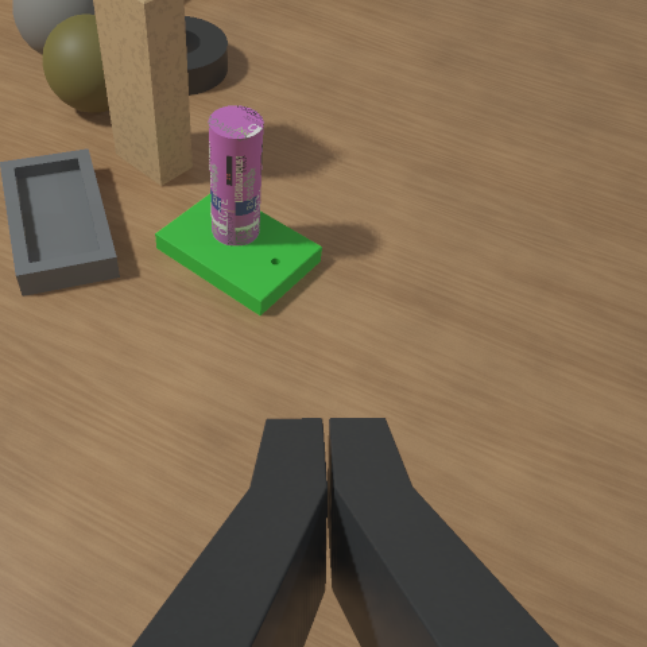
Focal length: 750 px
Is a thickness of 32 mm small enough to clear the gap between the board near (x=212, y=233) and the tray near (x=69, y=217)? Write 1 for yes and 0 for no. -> 0
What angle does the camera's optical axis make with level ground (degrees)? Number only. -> 50
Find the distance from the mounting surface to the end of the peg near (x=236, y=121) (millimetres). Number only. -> 68
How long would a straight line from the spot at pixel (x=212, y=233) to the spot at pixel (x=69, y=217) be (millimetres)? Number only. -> 79
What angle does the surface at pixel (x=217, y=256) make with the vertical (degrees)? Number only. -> 90
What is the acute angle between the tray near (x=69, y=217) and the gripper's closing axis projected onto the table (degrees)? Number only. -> 72
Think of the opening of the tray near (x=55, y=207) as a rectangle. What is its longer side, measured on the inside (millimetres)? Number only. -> 75
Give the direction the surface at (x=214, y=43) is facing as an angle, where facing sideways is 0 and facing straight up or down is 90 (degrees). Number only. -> 90
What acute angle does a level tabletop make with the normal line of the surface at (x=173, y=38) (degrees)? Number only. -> 0
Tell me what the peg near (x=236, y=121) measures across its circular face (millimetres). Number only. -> 25
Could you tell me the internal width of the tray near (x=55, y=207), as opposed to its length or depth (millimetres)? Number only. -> 35
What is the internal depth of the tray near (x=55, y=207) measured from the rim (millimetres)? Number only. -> 8
